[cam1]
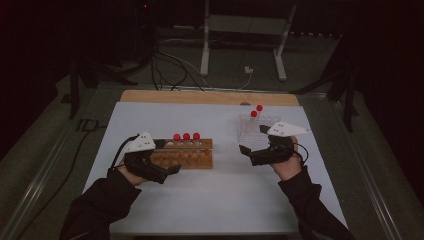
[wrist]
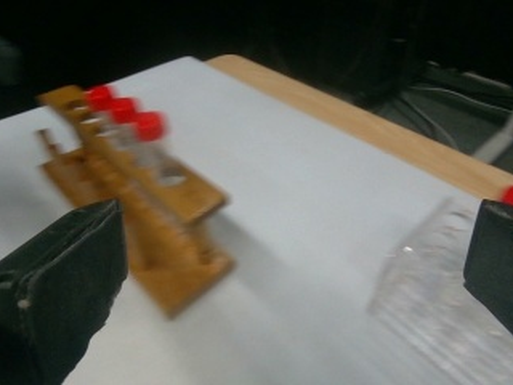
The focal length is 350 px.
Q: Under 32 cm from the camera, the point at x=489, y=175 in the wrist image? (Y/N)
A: N
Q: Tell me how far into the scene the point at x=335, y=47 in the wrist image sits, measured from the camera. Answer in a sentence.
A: That's 148.3 cm.
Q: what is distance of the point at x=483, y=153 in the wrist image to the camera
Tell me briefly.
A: 137.7 cm.
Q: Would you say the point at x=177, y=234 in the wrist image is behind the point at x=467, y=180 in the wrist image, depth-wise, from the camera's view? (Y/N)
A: N
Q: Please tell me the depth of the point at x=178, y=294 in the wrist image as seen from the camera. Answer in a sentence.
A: I'd estimate 26.2 cm.
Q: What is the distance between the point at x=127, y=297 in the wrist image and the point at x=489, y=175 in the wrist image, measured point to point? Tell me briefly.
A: About 41.7 cm apart.
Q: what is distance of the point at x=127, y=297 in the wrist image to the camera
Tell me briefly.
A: Close to 27.8 cm.
